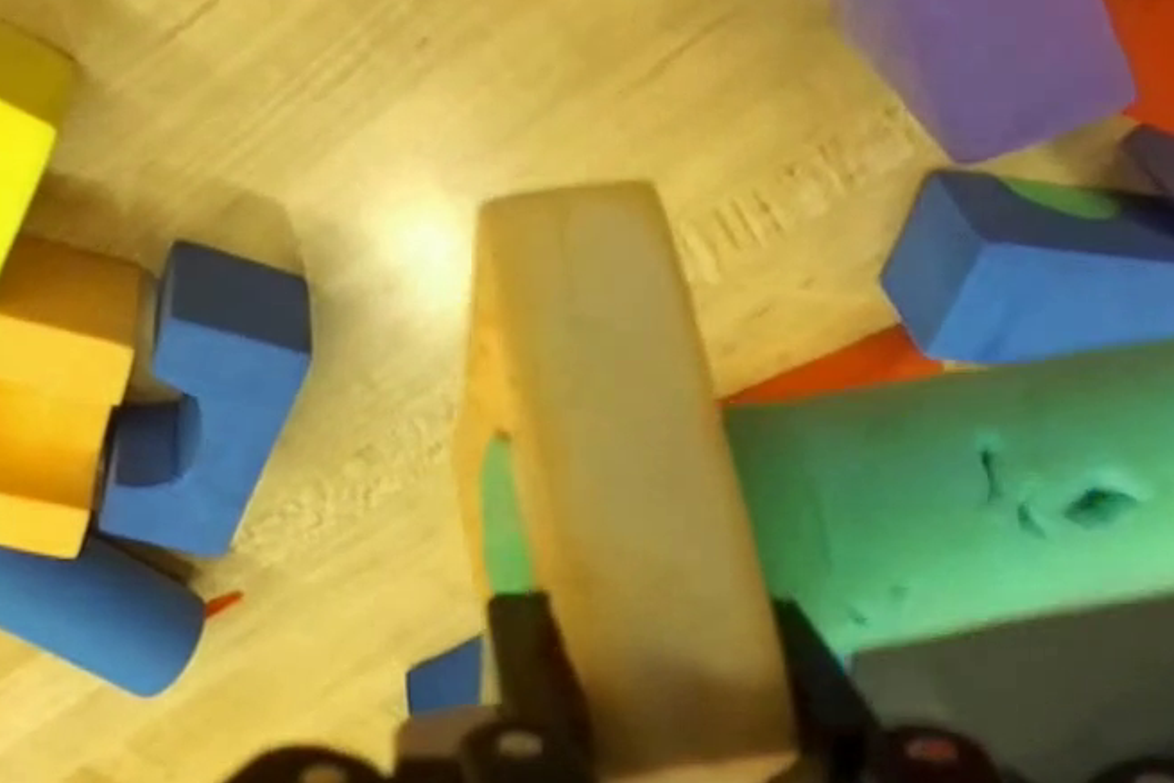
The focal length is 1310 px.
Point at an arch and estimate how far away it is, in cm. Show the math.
Location: (226, 395)
Endpoints: (165, 548), (252, 262)
Apparent size = √((252 − 165)² + (548 − 262)²) = 299 px
True size ≈ 8.2 cm
Distance from the camera = focal length × true size ÷ apparent size = 1310 × 8.2 ÷ 299 = 35.9 cm
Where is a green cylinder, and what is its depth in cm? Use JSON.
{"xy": [1165, 457], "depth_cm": 17.5}
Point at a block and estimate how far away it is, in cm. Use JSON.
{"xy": [622, 384], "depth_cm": 16.9}
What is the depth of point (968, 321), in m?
0.338
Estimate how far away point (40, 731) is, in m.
0.472
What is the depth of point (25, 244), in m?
0.334
